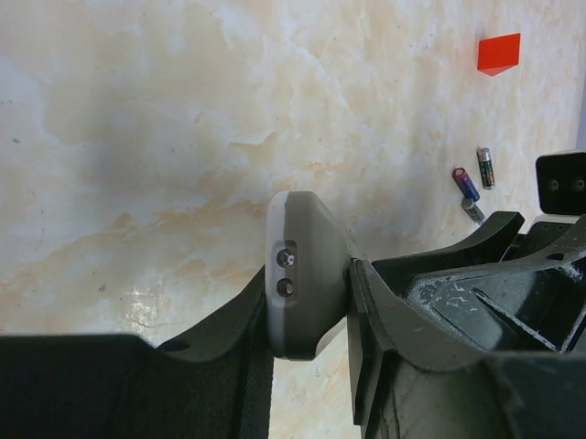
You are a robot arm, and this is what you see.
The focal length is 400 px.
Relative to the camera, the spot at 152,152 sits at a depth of 157 mm.
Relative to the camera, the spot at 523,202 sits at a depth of 464 mm.
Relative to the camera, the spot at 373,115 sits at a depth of 247 mm.
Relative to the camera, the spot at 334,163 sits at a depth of 228 mm.
